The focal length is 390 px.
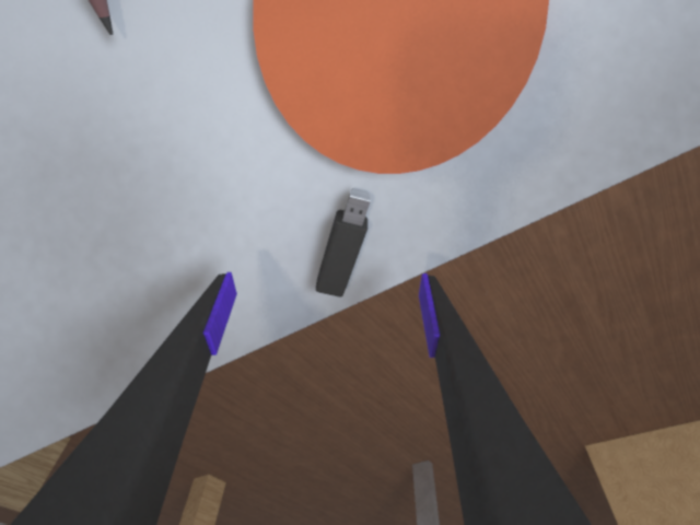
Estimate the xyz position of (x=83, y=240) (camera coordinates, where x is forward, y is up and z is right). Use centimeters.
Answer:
(17.5, 1.0, -12.0)

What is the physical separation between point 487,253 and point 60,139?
119.2 centimetres

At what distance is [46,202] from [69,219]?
10 mm

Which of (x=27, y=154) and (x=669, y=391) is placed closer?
(x=27, y=154)

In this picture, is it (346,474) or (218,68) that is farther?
(346,474)

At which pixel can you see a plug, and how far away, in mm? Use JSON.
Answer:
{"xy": [343, 244], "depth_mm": 158}

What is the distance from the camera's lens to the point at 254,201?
0.158m

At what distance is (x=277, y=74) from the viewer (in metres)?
0.123

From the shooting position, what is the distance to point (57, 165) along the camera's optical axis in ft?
0.497

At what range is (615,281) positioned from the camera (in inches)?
49.71

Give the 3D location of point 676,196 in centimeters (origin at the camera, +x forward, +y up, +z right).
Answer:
(105.8, 18.0, 88.9)

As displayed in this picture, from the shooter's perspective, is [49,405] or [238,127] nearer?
[238,127]

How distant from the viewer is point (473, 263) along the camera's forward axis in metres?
1.237

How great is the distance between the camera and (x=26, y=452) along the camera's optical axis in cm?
32.4

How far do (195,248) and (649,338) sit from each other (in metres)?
1.743

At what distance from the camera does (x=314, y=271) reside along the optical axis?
18.2 centimetres

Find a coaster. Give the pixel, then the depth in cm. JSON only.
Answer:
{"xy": [396, 73], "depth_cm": 12.2}

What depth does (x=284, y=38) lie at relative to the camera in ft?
0.382
